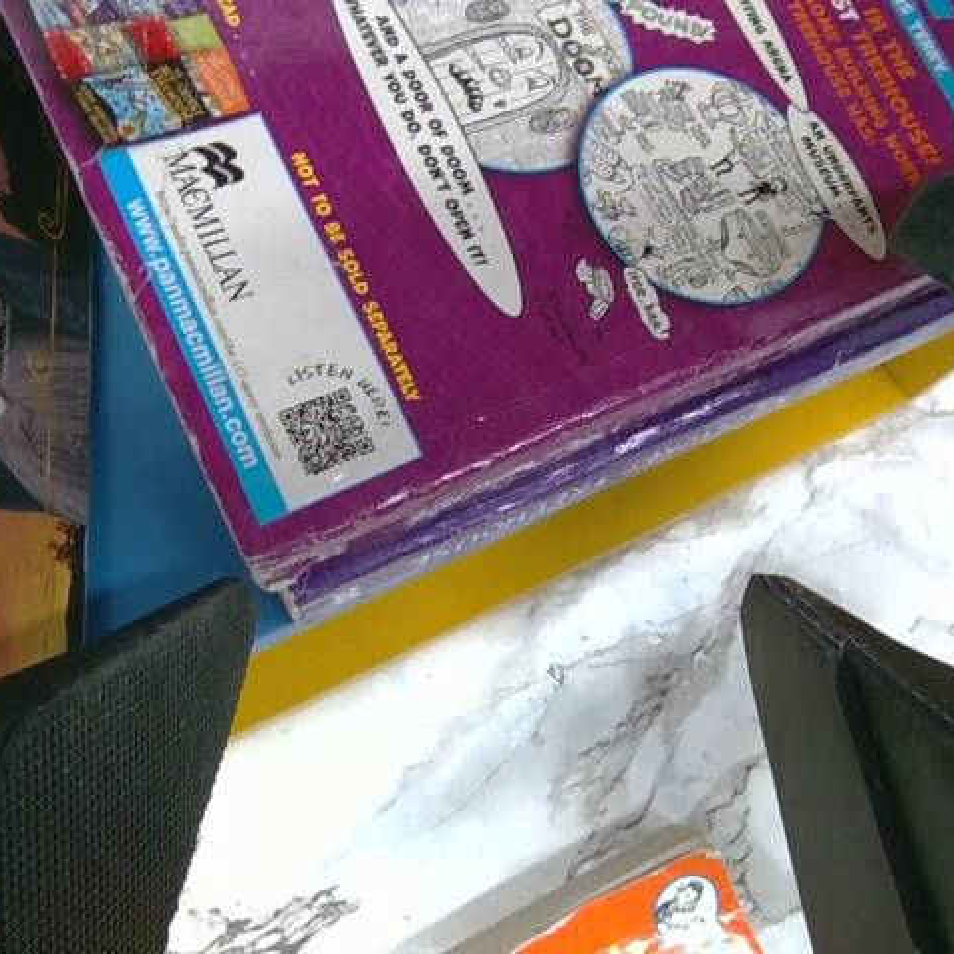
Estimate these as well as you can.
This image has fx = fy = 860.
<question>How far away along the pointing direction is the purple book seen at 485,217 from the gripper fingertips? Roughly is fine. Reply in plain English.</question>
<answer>Counting only the direction the gripper points, the purple book seen at 485,217 is ahead of the jaw tips by 6 centimeters.</answer>
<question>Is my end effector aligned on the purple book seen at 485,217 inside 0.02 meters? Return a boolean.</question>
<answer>false</answer>
